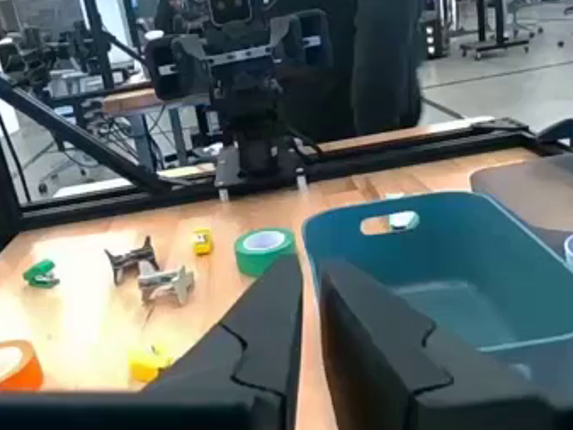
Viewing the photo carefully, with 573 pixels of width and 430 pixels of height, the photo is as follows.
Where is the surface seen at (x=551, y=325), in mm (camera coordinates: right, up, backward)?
(155, -64, -334)

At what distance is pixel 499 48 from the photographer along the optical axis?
5217 mm

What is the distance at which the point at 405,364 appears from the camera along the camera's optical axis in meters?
0.067

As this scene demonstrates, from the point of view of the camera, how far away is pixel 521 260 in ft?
1.223

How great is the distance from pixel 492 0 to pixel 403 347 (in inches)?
228.89

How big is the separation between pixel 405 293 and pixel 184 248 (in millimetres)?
273

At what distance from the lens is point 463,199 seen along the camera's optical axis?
16.72 inches

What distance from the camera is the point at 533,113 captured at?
362.4cm

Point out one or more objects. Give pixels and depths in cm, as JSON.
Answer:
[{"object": "green tape roll", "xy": [264, 245], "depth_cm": 53.6}]

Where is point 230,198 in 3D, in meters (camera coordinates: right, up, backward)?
(-0.078, 0.024, -0.759)

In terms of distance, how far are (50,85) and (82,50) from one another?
289mm

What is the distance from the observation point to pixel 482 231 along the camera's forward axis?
1.377 feet

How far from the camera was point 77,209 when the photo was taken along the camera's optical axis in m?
0.769

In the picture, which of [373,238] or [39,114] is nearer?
[373,238]

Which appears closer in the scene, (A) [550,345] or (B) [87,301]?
(A) [550,345]

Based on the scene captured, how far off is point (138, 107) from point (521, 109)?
9.307 ft

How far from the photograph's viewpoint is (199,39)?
580mm

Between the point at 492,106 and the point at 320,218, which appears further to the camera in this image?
the point at 492,106
